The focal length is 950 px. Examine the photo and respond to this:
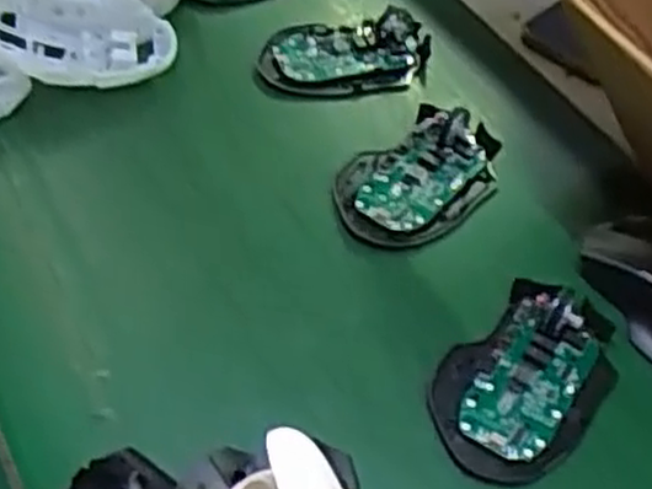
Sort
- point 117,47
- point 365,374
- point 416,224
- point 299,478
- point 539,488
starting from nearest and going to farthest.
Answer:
point 299,478
point 539,488
point 365,374
point 416,224
point 117,47

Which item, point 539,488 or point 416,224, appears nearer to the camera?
point 539,488

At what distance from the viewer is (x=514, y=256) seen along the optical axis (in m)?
0.533

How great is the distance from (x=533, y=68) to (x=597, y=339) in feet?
0.895

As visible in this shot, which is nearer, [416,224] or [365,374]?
[365,374]

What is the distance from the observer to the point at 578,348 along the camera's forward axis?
482 mm

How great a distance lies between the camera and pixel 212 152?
0.603 meters

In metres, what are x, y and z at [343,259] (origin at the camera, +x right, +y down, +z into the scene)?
(0.010, 0.009, 0.538)

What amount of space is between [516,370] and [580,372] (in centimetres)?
3.5

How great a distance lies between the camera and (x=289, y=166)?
1.934 ft

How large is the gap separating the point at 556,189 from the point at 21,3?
36.1 centimetres

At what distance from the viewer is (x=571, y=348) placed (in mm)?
481

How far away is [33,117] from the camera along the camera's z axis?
596 millimetres

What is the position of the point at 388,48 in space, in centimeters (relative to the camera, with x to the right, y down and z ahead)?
(4.3, -13.5, 64.8)

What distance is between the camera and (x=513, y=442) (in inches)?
17.51

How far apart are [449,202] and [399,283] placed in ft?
0.205

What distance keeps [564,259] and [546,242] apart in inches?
0.75

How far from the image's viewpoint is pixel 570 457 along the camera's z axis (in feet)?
1.453

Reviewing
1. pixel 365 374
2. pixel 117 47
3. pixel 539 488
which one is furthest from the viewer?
pixel 117 47

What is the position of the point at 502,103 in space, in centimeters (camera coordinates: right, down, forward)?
(12.3, -9.8, 65.2)

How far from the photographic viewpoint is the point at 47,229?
56.6 centimetres

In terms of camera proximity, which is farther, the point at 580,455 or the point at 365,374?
the point at 365,374
